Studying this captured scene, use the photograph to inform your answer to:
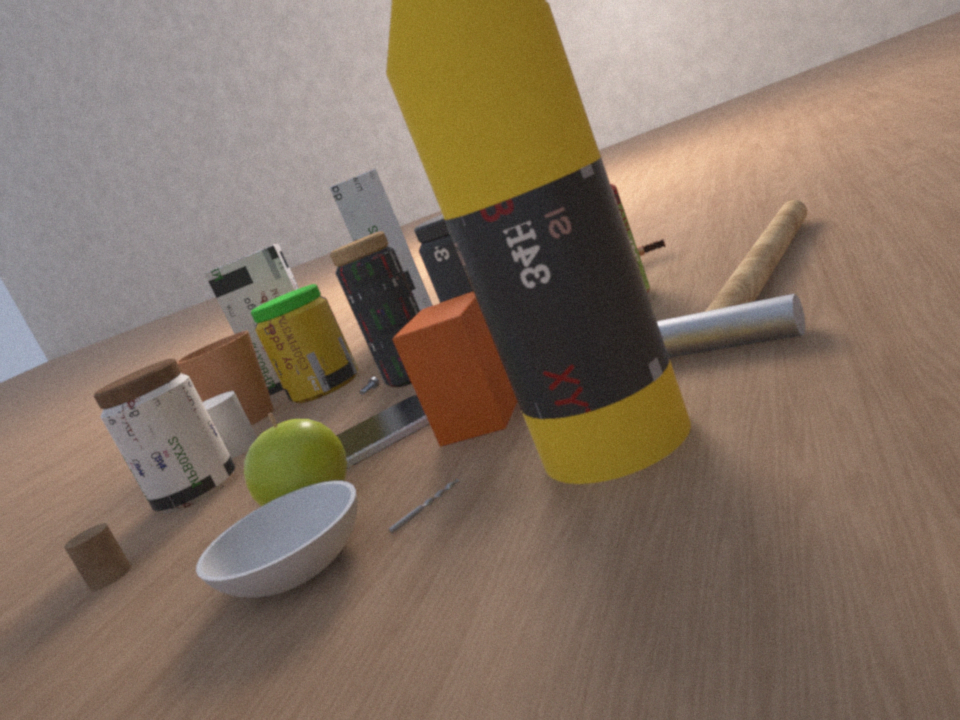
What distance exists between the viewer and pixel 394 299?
0.71m

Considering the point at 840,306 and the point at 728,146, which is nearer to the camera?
the point at 840,306

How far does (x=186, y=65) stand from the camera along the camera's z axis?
3.96 metres

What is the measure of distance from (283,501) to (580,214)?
0.26 meters

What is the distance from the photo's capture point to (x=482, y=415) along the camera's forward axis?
0.52 metres

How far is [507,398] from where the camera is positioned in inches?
21.29

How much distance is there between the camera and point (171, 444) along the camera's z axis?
618 mm

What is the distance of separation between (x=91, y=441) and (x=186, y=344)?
3.379 ft

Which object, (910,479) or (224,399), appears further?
(224,399)

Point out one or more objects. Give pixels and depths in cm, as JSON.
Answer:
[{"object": "box", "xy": [456, 370], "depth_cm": 51.1}, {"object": "jar", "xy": [377, 299], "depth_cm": 70.6}]

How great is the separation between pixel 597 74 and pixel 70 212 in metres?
3.35

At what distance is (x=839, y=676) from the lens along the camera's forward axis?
22.0 centimetres

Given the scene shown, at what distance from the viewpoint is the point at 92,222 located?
14.994ft

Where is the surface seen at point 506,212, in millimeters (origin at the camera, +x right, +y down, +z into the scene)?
(13, -70, 353)

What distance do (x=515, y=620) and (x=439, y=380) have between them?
0.23 m

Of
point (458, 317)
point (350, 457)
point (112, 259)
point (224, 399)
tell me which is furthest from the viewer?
point (112, 259)

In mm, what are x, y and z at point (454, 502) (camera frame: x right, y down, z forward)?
(-15, 84, 438)

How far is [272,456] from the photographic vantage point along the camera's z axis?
0.48 metres
